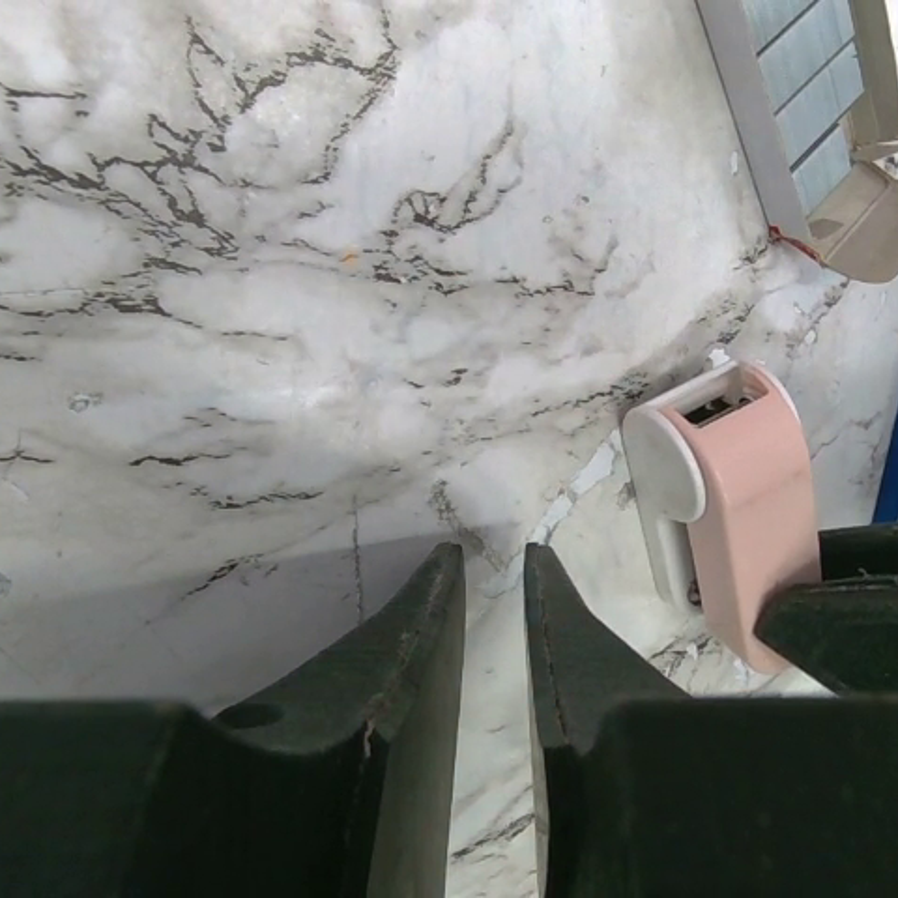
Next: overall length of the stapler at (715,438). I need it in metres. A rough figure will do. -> 0.07 m
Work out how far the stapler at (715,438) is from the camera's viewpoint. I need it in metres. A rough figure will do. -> 0.15 m
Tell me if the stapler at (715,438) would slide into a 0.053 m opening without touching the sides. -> yep
